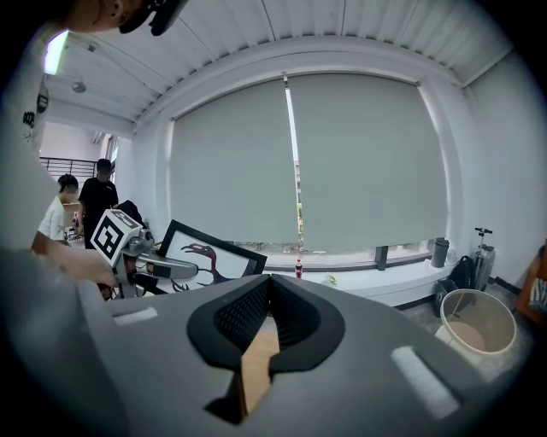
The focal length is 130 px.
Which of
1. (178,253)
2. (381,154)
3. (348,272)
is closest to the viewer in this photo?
(178,253)

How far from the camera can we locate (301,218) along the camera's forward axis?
1122 millimetres

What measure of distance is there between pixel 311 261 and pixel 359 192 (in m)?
0.857

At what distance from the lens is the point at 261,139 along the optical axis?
113.0 centimetres

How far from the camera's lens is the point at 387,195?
0.917 meters

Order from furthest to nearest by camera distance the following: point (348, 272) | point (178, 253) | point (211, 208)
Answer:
1. point (211, 208)
2. point (348, 272)
3. point (178, 253)

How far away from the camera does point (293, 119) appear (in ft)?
3.439

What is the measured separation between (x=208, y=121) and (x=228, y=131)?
0.368 m

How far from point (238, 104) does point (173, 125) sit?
1.118m

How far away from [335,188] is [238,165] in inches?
36.48

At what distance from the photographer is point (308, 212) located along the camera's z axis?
43.44 inches

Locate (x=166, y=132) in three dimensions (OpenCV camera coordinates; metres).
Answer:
(-1.528, -1.155, 1.323)

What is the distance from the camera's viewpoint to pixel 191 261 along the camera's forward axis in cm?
21.1

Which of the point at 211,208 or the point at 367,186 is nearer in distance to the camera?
the point at 367,186

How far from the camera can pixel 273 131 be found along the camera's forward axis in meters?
1.098

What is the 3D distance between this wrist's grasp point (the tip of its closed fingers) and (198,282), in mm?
189

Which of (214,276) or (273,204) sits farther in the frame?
(273,204)

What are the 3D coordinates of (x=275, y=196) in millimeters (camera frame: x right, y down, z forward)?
(14, -156, 1155)

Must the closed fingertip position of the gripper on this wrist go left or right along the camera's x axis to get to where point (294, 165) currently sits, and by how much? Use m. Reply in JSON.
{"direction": "right", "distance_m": 0.186}

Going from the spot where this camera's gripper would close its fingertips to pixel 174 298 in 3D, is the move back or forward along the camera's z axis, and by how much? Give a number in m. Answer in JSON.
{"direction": "back", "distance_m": 0.054}

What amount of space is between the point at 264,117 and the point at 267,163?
49.4 cm

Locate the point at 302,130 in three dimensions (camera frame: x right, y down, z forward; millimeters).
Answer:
(255, -767, 1043)

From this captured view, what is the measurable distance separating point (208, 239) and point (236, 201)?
1067 millimetres

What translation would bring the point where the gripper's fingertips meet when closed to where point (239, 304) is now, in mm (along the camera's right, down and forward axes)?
(-13, 1, -40)

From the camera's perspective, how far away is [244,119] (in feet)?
3.758

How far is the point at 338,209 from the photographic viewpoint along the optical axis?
1.040 meters

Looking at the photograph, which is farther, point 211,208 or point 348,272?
point 211,208
